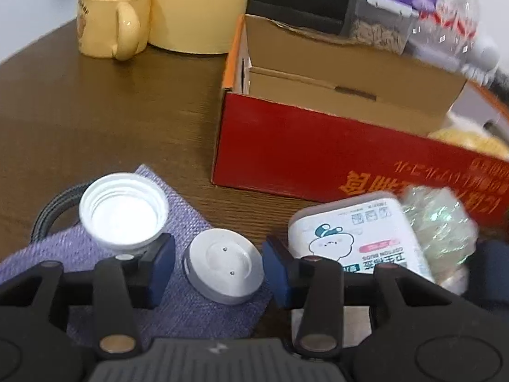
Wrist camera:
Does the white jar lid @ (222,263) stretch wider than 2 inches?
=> no
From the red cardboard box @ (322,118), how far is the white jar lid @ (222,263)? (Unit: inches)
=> roughly 4.0 inches
